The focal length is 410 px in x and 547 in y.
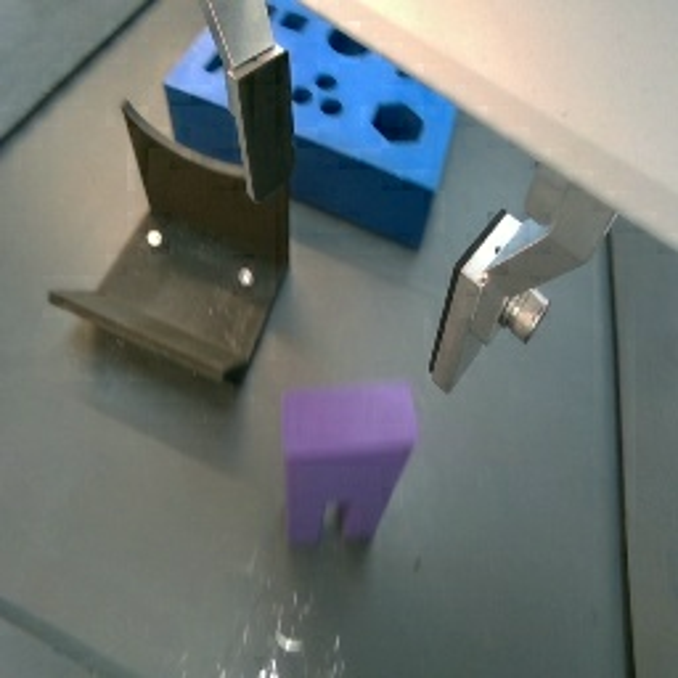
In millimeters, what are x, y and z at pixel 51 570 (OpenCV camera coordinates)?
(-151, 94, 220)

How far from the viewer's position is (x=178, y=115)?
34.5cm

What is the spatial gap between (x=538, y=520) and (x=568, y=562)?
0.02 metres

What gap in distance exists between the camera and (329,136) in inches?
12.42

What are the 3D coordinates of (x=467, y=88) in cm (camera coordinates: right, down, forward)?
(2.4, -3.3, 7.2)

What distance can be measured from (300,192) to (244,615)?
241 millimetres

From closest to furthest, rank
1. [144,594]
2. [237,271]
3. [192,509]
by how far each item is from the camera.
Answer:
[144,594] → [192,509] → [237,271]

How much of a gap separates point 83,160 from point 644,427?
18.06 inches

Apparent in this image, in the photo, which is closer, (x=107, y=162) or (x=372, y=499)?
(x=372, y=499)

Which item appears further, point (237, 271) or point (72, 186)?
point (72, 186)

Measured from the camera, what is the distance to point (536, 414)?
284mm

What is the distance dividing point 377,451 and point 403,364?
13.7 cm

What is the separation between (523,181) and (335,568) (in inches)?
12.45

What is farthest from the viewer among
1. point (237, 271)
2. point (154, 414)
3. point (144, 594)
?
point (237, 271)

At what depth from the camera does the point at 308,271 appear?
1.056 feet

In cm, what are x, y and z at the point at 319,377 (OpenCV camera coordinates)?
(-0.8, 2.0, 28.3)

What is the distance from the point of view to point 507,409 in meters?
0.28

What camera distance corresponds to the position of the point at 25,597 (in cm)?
21.4

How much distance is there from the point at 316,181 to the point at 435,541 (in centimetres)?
21.9

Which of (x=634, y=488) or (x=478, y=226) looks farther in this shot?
(x=478, y=226)

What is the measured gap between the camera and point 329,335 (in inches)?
11.75

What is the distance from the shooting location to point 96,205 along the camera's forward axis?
33.5 cm

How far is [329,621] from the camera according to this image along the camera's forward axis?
220 millimetres
